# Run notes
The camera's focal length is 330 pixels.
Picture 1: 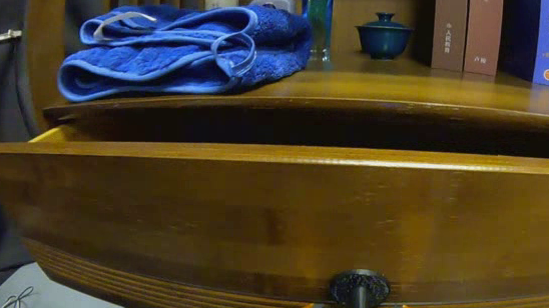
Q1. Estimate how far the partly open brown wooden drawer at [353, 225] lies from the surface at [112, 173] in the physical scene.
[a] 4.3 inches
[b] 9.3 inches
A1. [a] 4.3 inches

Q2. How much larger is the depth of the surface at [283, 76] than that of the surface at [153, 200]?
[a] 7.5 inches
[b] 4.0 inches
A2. [b] 4.0 inches

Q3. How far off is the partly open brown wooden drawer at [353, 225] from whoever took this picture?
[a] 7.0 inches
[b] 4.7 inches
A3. [b] 4.7 inches

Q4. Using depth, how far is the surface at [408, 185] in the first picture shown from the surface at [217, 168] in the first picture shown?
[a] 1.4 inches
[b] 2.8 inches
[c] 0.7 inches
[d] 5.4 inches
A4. [b] 2.8 inches

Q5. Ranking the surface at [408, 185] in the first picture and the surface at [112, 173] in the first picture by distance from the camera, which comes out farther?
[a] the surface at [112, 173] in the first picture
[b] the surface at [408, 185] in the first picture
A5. [a] the surface at [112, 173] in the first picture

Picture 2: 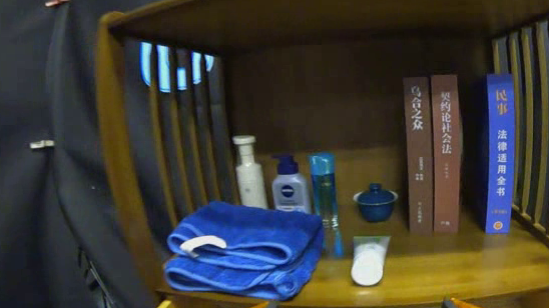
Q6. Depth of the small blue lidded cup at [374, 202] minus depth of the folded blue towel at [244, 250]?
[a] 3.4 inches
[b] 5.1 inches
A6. [b] 5.1 inches

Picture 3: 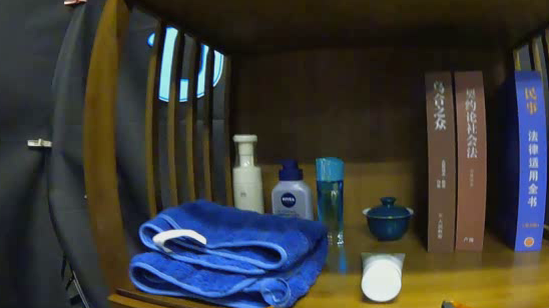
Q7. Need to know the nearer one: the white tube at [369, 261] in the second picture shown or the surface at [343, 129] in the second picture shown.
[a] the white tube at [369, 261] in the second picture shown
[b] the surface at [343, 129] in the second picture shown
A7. [a] the white tube at [369, 261] in the second picture shown

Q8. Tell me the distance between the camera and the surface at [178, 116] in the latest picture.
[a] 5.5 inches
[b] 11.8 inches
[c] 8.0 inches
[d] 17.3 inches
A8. [d] 17.3 inches

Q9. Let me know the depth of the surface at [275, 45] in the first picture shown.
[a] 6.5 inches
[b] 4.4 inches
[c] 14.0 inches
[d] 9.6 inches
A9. [d] 9.6 inches

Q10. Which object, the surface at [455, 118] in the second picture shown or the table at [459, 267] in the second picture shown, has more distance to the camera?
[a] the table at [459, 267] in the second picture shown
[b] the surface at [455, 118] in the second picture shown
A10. [b] the surface at [455, 118] in the second picture shown

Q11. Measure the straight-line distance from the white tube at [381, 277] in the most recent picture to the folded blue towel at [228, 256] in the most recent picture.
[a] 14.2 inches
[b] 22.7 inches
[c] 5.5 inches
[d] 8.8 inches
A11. [c] 5.5 inches

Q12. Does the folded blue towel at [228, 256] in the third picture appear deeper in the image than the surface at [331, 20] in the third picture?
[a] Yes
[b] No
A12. [b] No

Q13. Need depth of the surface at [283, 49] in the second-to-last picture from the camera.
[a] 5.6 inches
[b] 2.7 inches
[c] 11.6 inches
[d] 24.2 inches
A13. [d] 24.2 inches

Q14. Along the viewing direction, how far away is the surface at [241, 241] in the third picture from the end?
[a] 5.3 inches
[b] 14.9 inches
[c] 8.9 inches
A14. [a] 5.3 inches

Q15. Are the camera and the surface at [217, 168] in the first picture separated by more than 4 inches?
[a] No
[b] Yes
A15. [b] Yes

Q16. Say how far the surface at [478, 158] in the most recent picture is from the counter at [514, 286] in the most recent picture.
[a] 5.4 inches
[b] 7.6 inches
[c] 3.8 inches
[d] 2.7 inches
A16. [b] 7.6 inches

